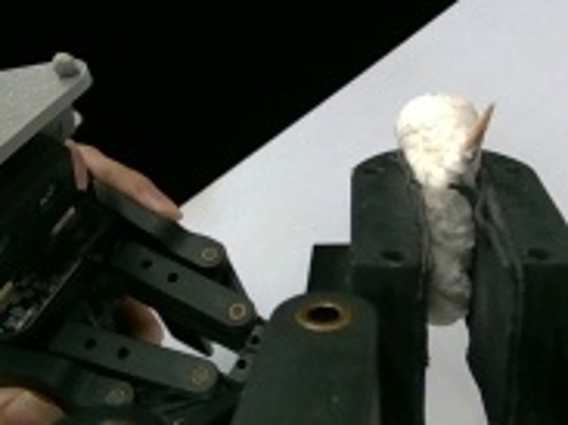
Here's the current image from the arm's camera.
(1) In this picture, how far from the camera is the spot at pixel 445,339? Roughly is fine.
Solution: 27 centimeters.
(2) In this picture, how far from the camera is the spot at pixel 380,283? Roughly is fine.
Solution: 7 centimeters.
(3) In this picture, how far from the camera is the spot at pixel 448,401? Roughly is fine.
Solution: 25 centimeters.
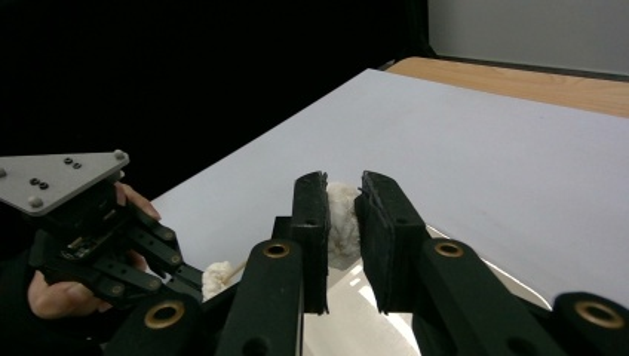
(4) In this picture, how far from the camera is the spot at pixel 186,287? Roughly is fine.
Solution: 26 centimeters.
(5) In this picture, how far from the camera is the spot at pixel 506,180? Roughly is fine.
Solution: 30 centimeters.
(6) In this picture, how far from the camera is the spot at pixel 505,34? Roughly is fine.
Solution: 113 centimeters.
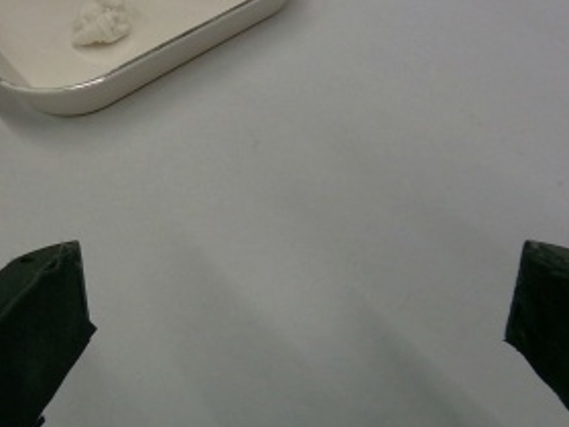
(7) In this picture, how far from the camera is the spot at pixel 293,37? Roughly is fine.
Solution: 20 centimeters.
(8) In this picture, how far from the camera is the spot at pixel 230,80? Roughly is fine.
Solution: 18 centimeters.
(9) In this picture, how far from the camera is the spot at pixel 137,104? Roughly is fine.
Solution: 17 centimeters.
